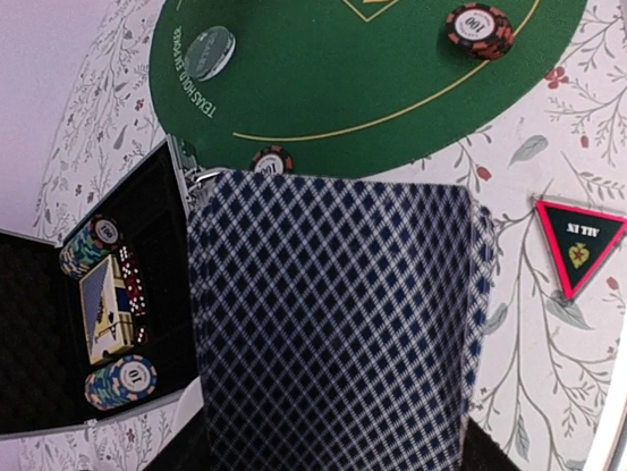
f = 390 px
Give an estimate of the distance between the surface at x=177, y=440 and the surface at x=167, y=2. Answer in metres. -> 0.521
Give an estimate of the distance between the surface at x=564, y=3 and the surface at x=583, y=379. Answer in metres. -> 0.254
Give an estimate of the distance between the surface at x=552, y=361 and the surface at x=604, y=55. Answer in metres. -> 0.202
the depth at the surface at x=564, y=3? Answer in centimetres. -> 20.3
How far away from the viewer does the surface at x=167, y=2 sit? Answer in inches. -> 16.6
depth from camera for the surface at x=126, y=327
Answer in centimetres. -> 31.2
